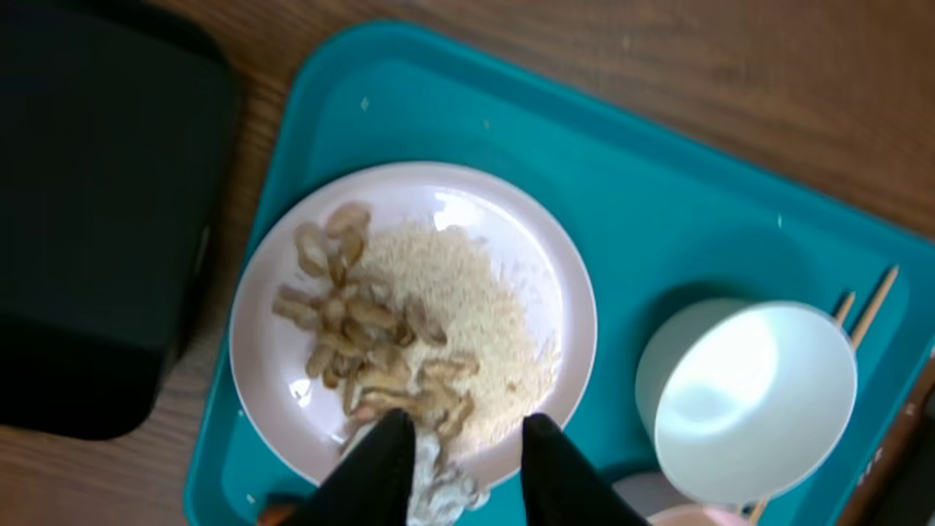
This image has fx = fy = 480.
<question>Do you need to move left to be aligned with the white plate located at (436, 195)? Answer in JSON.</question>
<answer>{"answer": true}</answer>
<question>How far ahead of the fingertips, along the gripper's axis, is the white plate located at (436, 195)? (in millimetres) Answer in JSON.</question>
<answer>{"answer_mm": 161}</answer>
